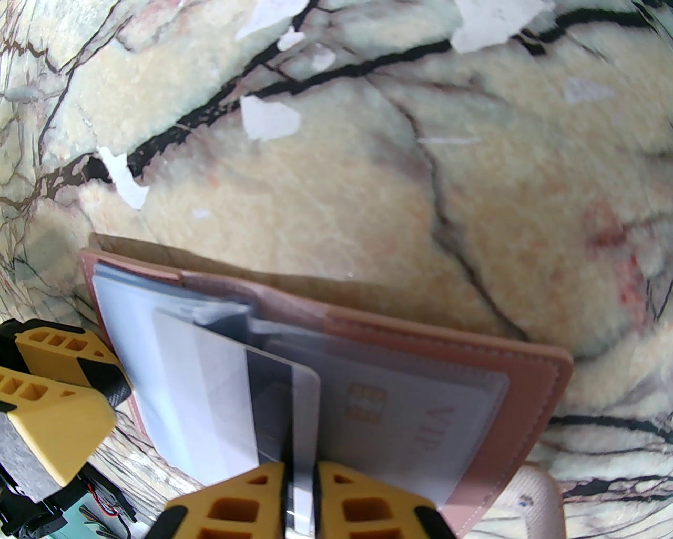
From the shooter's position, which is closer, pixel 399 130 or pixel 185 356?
pixel 399 130

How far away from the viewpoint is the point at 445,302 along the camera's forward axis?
0.071m

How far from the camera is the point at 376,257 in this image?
74 millimetres

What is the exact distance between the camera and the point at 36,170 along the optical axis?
0.130m

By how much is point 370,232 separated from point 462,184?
0.022m

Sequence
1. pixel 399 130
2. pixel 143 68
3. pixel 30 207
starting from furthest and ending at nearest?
pixel 30 207 → pixel 143 68 → pixel 399 130

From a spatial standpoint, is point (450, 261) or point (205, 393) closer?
point (450, 261)

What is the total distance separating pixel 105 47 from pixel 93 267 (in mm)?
81

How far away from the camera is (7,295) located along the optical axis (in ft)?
0.714

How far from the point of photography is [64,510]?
0.244 metres

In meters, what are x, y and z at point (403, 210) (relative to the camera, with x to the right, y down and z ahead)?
(0.020, -0.012, 0.068)

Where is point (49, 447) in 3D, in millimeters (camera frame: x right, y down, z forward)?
(-87, 60, 83)

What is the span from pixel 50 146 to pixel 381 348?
0.156 m

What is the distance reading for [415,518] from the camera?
0.172ft

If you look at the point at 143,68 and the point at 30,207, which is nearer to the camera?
the point at 143,68

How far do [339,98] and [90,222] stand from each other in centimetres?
10.5

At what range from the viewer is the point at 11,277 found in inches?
7.75

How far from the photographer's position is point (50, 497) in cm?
23.7

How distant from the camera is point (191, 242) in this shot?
0.315 ft

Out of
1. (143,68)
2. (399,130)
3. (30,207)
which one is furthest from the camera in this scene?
(30,207)

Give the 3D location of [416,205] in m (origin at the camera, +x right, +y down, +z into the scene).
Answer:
(0.022, -0.013, 0.067)

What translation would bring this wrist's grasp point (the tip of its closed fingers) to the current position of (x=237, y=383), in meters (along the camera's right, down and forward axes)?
(-0.020, -0.018, 0.003)

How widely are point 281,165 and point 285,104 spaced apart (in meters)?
0.014

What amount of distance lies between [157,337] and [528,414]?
0.352ft

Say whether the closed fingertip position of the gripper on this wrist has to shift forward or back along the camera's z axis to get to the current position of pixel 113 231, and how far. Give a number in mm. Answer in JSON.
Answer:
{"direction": "forward", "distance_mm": 21}

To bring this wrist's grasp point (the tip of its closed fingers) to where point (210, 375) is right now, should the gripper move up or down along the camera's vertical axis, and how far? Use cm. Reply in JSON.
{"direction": "up", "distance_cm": 1.9}

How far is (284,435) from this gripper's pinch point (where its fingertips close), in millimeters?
9
